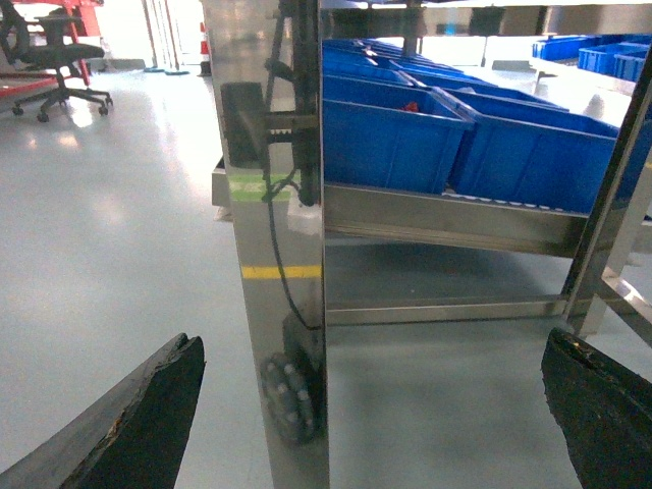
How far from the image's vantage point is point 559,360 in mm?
91

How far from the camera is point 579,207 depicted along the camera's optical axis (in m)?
0.94

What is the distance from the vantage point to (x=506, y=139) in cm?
83.4

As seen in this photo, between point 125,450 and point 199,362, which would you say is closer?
point 125,450

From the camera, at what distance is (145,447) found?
0.246 feet

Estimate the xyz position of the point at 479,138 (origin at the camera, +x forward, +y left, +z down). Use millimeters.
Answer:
(828, -296, -232)

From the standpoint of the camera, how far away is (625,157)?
2.409 feet

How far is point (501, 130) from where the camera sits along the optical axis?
823 mm

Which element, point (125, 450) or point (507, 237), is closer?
point (125, 450)

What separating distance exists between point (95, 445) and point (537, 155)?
3.124 feet

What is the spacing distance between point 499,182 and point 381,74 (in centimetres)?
80.4

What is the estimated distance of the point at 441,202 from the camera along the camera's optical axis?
0.83 m

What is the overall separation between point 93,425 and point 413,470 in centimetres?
70.8

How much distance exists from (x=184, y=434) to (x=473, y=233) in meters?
0.86

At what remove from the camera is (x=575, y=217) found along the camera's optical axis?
0.87 m

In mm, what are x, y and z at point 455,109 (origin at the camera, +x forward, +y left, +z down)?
(893, -267, -313)

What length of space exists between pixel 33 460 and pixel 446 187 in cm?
92.8

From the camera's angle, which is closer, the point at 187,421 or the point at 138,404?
the point at 138,404

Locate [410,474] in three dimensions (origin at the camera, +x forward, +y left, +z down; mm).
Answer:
(662, -124, 366)

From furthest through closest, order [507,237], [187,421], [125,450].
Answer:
[507,237], [187,421], [125,450]

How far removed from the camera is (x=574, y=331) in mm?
910

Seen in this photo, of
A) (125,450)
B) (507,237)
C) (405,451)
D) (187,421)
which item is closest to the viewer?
(125,450)
